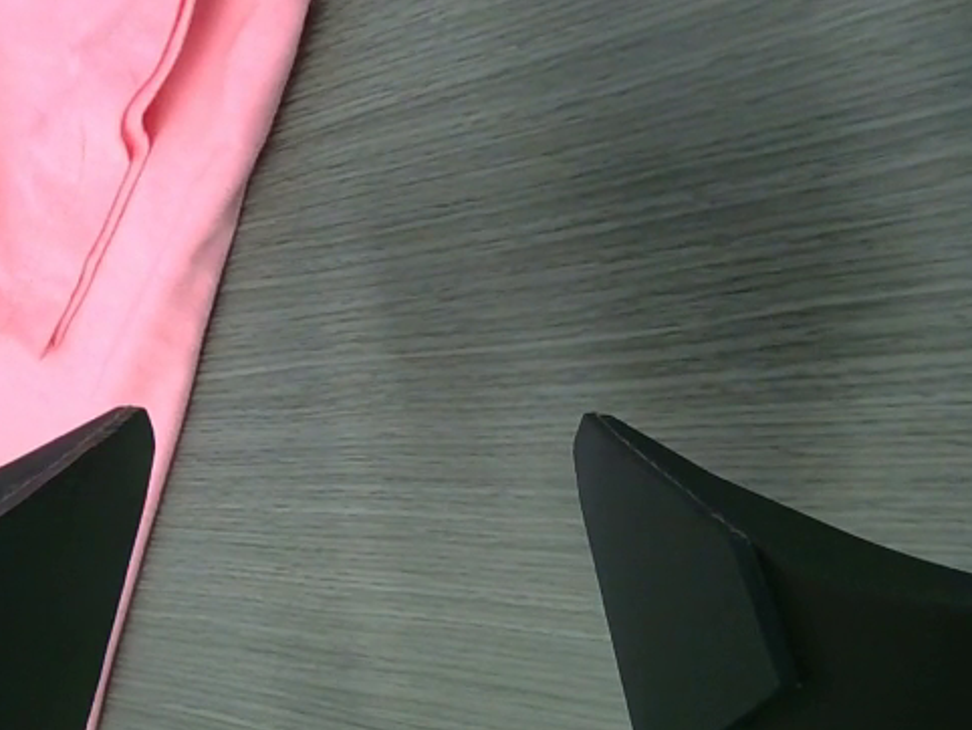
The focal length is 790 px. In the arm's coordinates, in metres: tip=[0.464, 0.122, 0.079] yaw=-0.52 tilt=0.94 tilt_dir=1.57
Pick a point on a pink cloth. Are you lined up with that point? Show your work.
Pink cloth: at (83, 17)
Spot straight below the gripper: (495, 391)
Error right in the picture ≈ -0.143 m
Error up in the picture ≈ 0.113 m
Picture right, in the arm's axes = (cos(yaw), sin(yaw)) = (cos(-0.52), sin(-0.52)) = (0.868, -0.497)
Picture up, in the arm's axes = (-sin(yaw), cos(yaw)) = (0.497, 0.868)
Move = error right × picture right + error up × picture up = -0.143 × (0.868, -0.497) + 0.113 × (0.497, 0.868) = (-0.068, 0.169) m
Target = tip + move = (0.464, 0.122) + (-0.068, 0.169) = (0.396, 0.291) m
Distance to move = √((-0.068)² + 0.169²) = 0.182 m
Lined up (within 0.02 m)? 0.182 ≥ 0.02, so no
